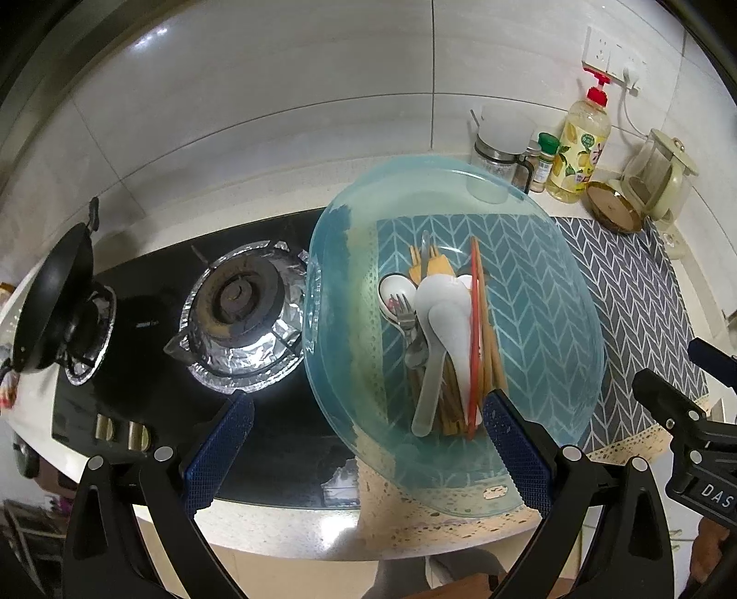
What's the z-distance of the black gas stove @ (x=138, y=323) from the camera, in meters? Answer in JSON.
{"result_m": 0.370}
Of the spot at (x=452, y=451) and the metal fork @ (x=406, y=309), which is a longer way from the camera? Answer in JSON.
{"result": "metal fork @ (x=406, y=309)"}
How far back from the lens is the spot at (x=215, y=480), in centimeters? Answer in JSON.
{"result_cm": 7.1}
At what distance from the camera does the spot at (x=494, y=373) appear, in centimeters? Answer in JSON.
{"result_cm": 27.8}
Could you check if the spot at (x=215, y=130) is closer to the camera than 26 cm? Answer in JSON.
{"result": false}
